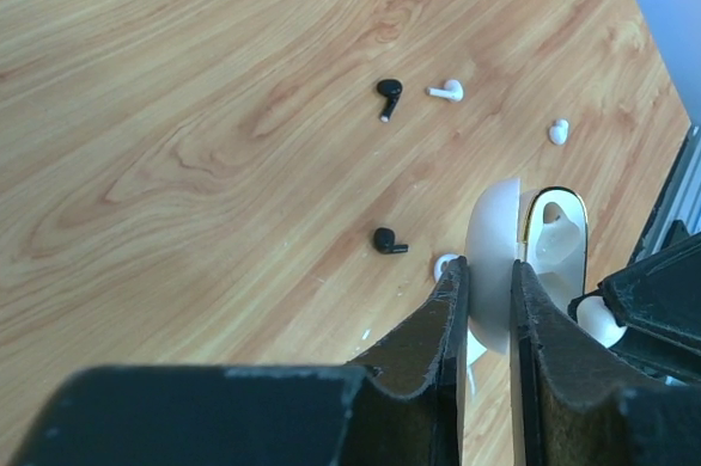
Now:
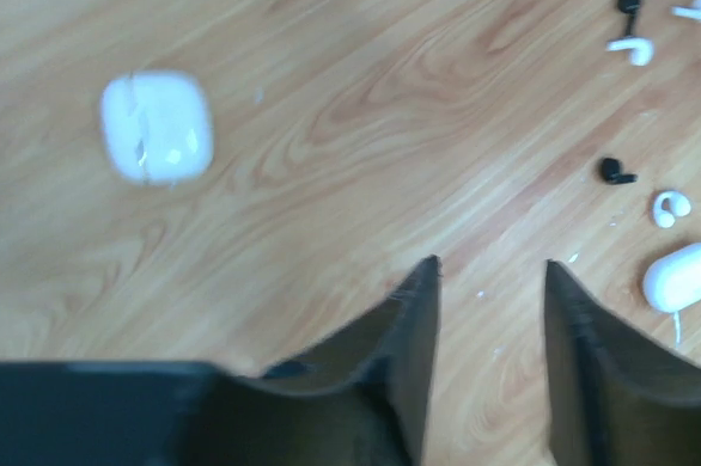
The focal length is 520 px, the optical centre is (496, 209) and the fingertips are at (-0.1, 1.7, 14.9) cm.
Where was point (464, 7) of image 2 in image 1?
[222, 92]
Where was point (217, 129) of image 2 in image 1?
out of view
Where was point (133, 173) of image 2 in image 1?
out of view
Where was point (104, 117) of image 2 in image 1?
out of view
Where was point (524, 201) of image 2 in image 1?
[308, 287]
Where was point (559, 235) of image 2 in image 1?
[348, 315]
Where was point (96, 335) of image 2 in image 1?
out of view
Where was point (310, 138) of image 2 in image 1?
[29, 248]
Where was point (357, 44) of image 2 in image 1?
[89, 135]
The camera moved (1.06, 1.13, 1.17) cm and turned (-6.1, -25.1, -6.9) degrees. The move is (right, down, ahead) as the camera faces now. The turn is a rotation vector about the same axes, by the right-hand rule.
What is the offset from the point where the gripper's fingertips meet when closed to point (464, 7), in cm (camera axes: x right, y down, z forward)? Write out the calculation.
In image 1: (222, 92)
Lens distortion: small
Corrected for the turn = (222, 92) rotated by (6.1, 25.1, 6.9) degrees = (485, 32)
Shift in y = 32 − 7 = 25 px
Pixels from centre = 32 − 209 = -177 px
Depth = (focal length × move down − pixels from centre × move ahead) / shift = (520 × 1.13 − (-177) × 1.17) / 25 = (587.6 − (-207.09)) / 25 = 794.69 / 25 = 31.8 cm
Right of the camera = (x − centre x) × depth / focal length = (464 − 496) × 31.8 / 520 = -2.0 cm
Down from the camera = (y − centre y) × depth / focal length = (7 − 209) × 31.8 / 520 = -12.4 cm
From the fingertips = (right, down, depth) − fingertips = (-2.0, -12.4, 31.8) − (-0.1, 1.7, 14.9) = (-1.9, -14.1, 16.9) cm
Is that point where the fingertips would close? no
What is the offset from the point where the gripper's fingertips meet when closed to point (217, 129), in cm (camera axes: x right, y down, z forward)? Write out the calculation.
In image 1: out of view, so can't triangulate
Estimated depth ≈ 27.6 cm
Right of the camera = (x − centre x) × depth / focal length = (217 − 496) × 27.6 / 520 = -14.8 cm
Down from the camera = (y − centre y) × depth / focal length = (129 − 209) × 27.6 / 520 = -4.2 cm
From the fingertips = (right, down, depth) − fingertips = (-14.8, -4.2, 27.6) − (-0.1, 1.7, 14.9) = (-14.7, -5.9, 12.7) cm
Is that point where the fingertips would close? no
